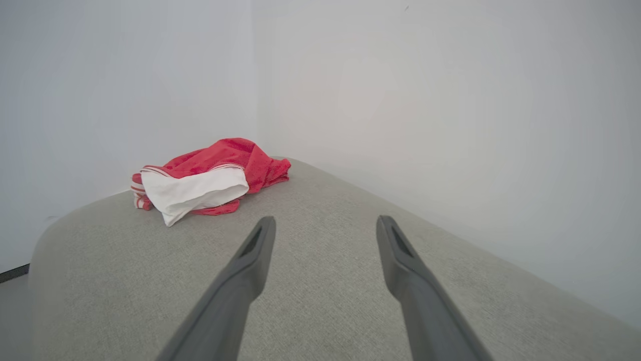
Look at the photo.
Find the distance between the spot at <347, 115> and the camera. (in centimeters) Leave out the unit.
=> 66.2
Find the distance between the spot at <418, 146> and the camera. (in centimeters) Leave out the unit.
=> 55.1
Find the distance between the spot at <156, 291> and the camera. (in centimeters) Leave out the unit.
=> 27.5
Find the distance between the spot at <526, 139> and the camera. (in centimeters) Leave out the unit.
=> 41.7
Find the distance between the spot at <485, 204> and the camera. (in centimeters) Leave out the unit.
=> 49.1
